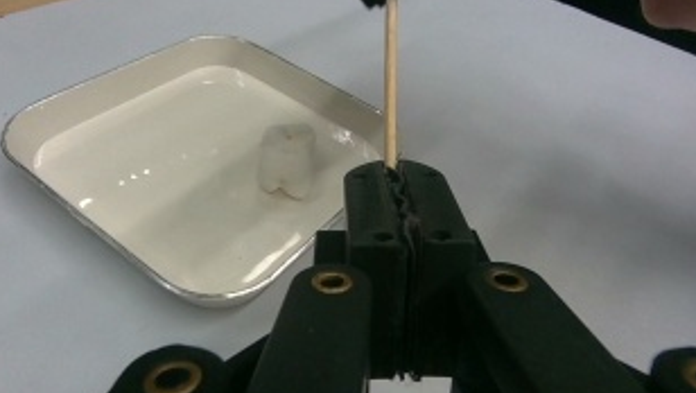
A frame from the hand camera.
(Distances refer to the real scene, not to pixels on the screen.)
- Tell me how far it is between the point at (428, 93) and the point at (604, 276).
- Close to 15.7 cm.
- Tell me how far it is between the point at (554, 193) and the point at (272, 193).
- Close to 16.0 cm.
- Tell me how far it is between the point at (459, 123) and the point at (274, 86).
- Close to 11.9 cm.
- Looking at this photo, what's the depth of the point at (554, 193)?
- It's 28.0 cm away.
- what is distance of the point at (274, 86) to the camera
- Its depth is about 30.0 cm.
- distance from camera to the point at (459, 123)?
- 31.2 cm from the camera.
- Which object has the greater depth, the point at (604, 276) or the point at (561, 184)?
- That's the point at (561, 184).
